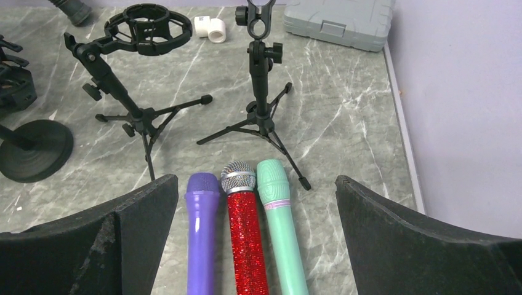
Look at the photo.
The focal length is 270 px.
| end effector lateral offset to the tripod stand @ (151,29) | Left by 12.7 cm |
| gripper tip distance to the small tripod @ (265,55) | 16.5 cm |
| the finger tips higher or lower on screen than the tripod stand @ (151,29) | Lower |
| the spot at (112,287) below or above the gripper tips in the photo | Below |
